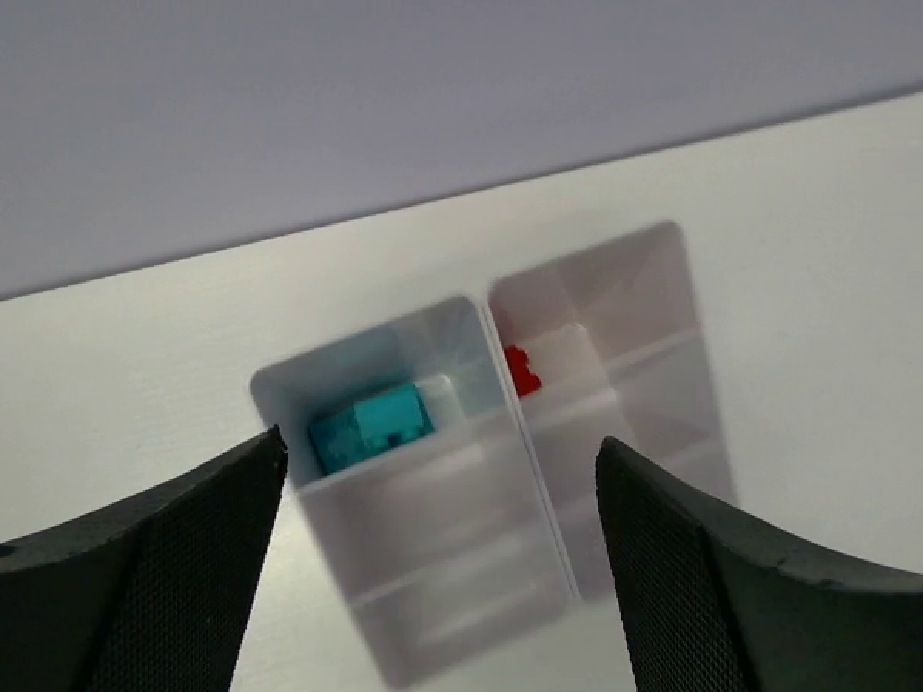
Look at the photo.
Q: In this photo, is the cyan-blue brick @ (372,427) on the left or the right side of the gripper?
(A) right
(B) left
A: B
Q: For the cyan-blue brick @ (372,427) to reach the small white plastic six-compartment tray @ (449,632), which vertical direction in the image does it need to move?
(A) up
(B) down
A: B
